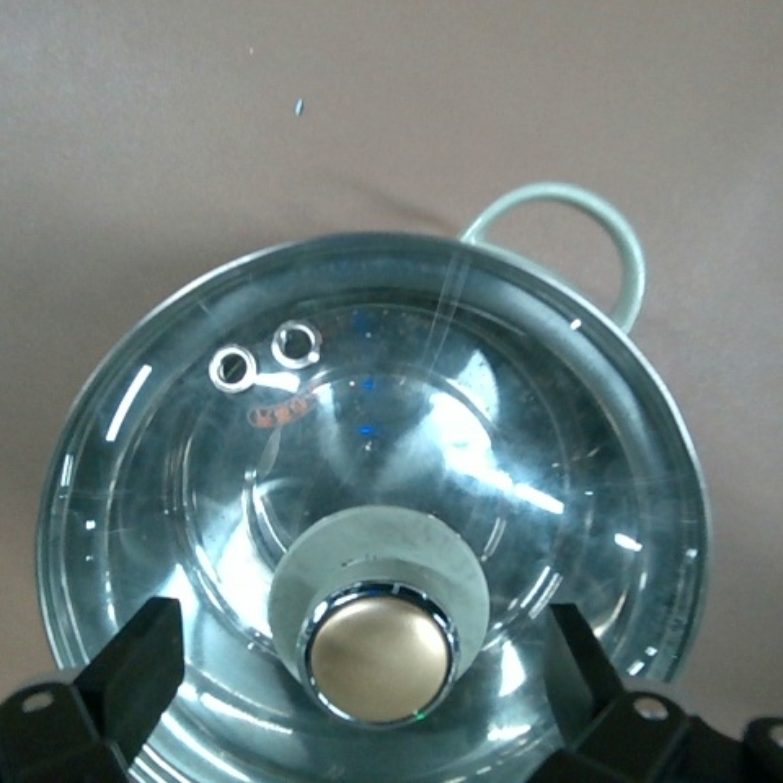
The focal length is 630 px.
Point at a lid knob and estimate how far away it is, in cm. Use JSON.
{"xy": [379, 653], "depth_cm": 16.5}
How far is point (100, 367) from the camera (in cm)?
20.4
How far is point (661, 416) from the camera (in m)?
0.218
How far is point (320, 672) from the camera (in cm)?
16.5
